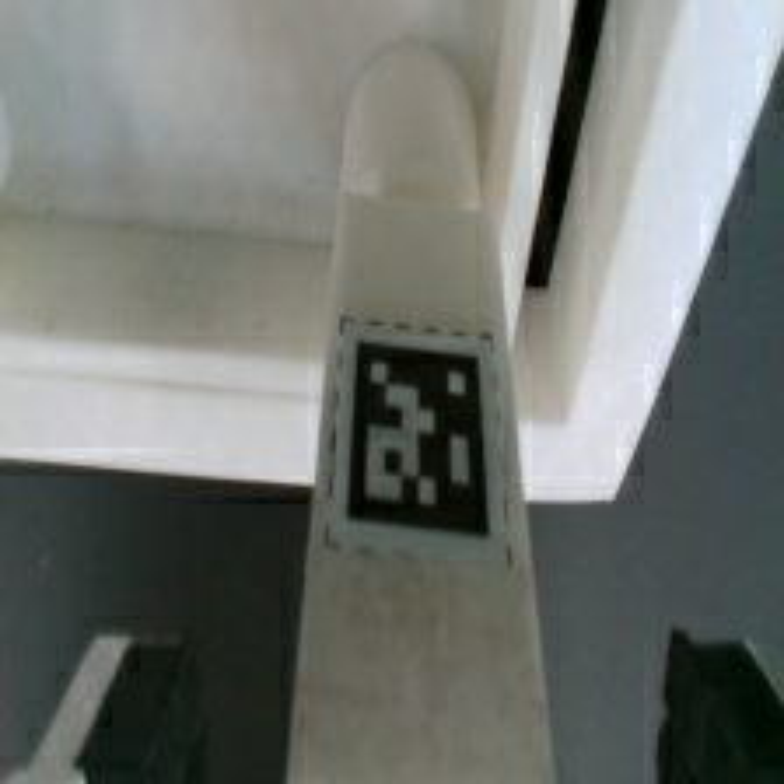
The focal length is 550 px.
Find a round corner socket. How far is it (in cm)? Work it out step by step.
Position in the image: (411, 124)
Edge pixels: (347, 113), (475, 130)
Size in pixels = √((475 - 347)² + (130 - 113)²) = 129 px
Real size ≈ 2.9 cm
Distance from the camera = focal length × real size / size in pixels = 550 × 2.9 / 129 = 12.4 cm
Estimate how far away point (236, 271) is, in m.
0.143
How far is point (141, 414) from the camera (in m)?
0.141
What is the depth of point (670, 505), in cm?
20.7
